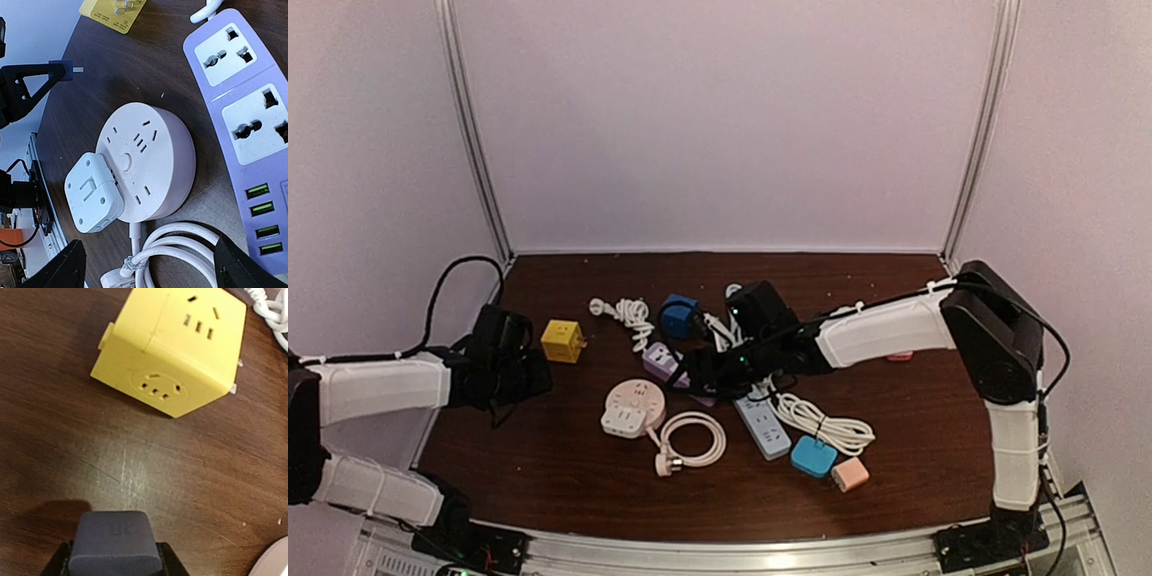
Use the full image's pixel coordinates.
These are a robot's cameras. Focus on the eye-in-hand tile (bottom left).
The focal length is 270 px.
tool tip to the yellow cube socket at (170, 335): 91 millimetres
